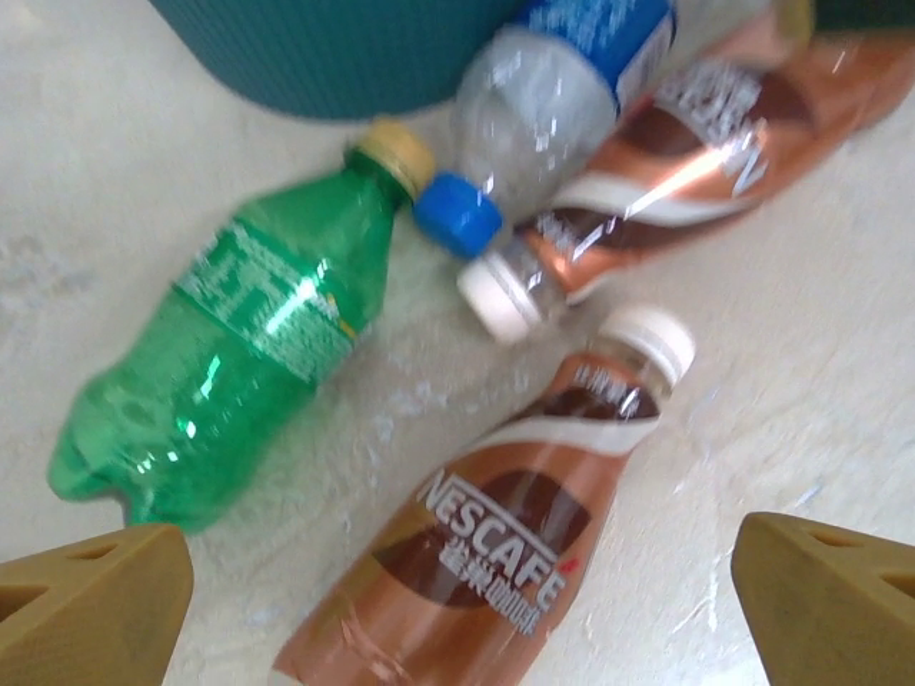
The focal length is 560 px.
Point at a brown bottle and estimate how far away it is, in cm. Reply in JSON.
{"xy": [462, 586], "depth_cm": 14.2}
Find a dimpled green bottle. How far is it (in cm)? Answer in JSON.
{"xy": [169, 429], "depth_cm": 16.3}
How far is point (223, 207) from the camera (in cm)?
24.5
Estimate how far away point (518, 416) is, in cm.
17.5
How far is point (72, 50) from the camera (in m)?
0.275
